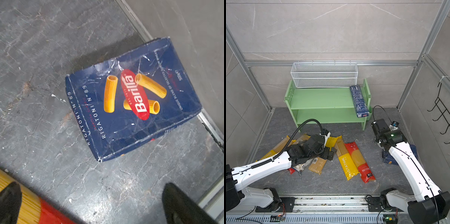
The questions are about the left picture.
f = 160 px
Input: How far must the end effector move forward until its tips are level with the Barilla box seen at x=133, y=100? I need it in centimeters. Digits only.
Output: 17.5
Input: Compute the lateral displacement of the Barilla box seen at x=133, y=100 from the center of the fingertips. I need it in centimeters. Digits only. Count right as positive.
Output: 7.2
